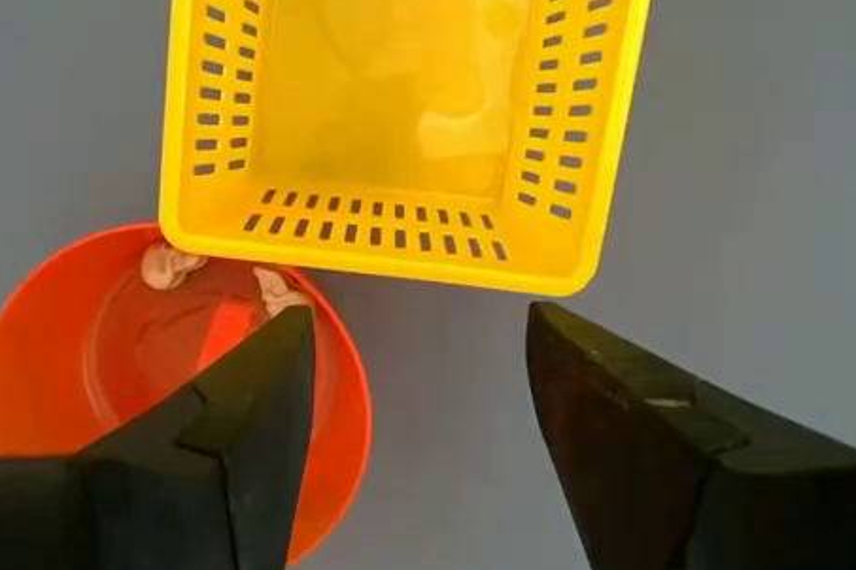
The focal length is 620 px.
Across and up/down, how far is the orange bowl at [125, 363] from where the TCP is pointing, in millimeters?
95 mm to the left and 65 mm down.
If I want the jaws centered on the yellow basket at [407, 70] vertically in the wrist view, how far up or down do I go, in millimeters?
36 mm up.
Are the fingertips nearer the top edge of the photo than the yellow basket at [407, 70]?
No.
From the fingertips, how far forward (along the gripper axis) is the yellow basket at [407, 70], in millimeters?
112 mm.
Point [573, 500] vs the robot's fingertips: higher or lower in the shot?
Lower.
